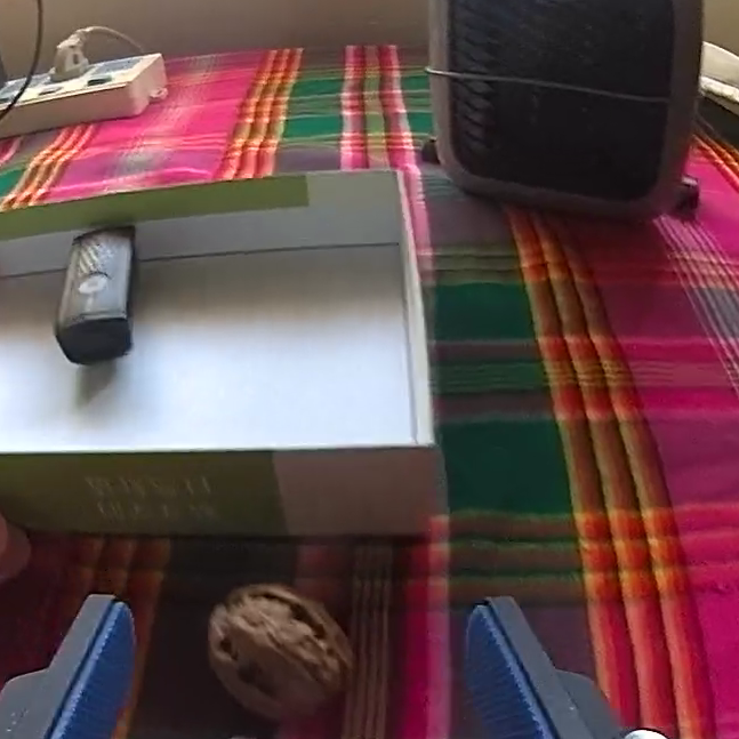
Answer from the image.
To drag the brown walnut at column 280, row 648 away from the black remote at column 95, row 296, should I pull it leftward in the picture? no
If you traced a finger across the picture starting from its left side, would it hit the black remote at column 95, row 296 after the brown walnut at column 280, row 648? no
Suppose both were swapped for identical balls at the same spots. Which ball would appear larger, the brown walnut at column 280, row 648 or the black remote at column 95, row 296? the brown walnut
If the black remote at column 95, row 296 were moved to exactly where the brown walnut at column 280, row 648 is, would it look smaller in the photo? no
